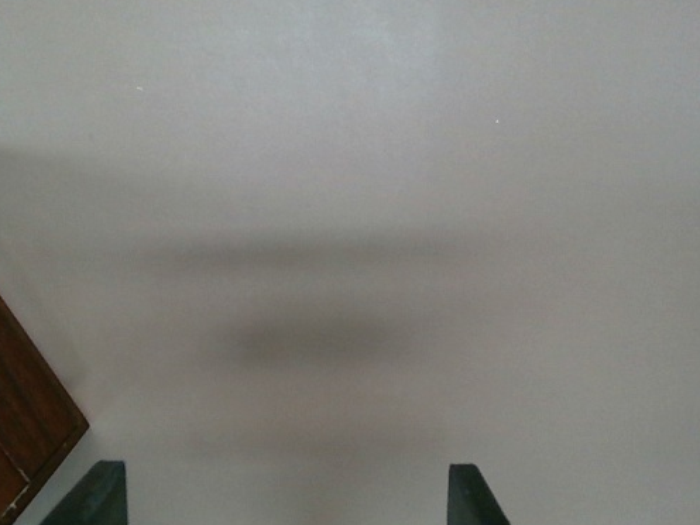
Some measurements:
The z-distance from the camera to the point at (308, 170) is 0.524 m.
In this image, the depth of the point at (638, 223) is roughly 0.555 m.
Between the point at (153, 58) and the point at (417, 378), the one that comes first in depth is the point at (153, 58).
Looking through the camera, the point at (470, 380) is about 0.593 m away.
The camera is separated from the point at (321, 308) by 0.562 m.
